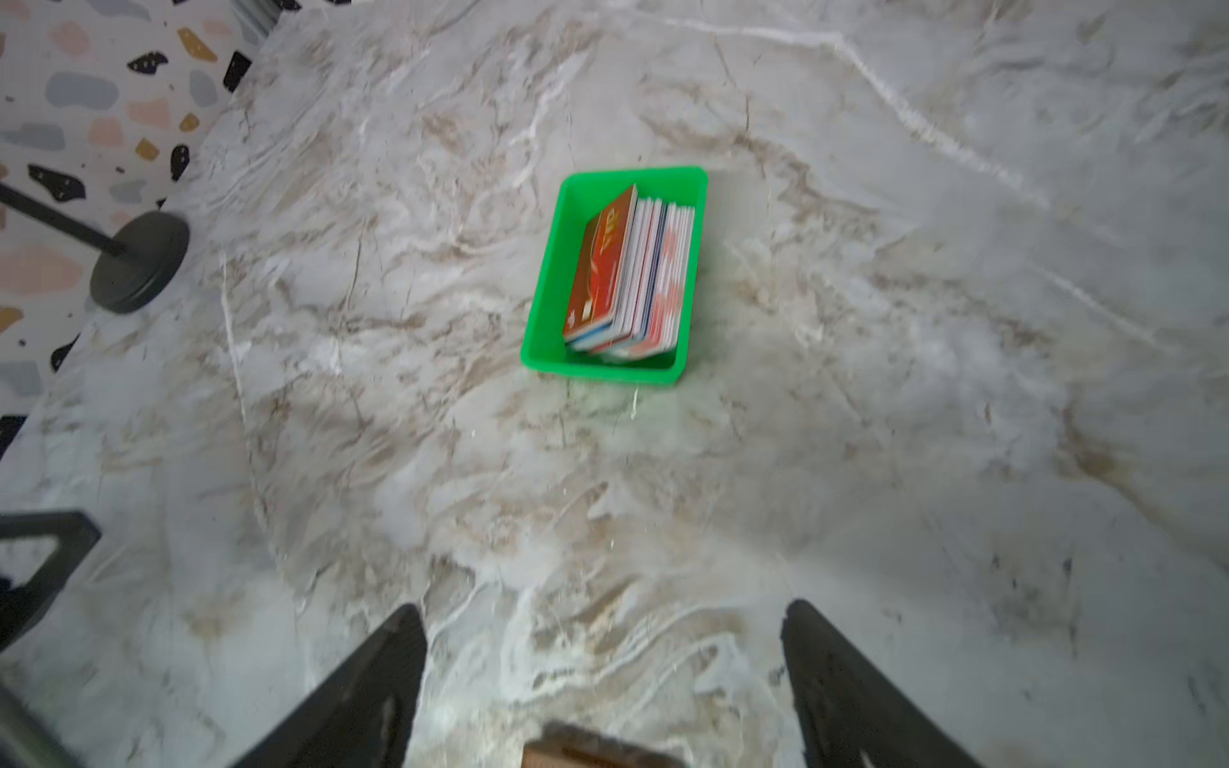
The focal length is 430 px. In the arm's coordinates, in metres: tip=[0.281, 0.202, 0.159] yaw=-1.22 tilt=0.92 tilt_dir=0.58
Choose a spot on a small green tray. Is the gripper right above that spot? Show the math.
Small green tray: pixel (680, 185)
Spot straight below the gripper: (687, 605)
Gap right in the image ≈ 0.017 m
Gap up in the image ≈ 0.218 m
Image right, in the arm's axes = (cos(yaw), sin(yaw)) = (cos(-1.22), sin(-1.22)) = (0.344, -0.939)
Image up, in the arm's axes = (-sin(yaw), cos(yaw)) = (0.939, 0.344)
Move = gap right × image right + gap up × image up = 0.017 × (0.344, -0.939) + 0.218 × (0.939, 0.344) = (0.211, 0.059) m
New position = tip + move = (0.281, 0.202) + (0.211, 0.059) = (0.492, 0.261) m
Distance to move = √(0.211² + 0.059²) = 0.219 m
Lined up (within 0.02 m)? 0.219 ≥ 0.02, so no
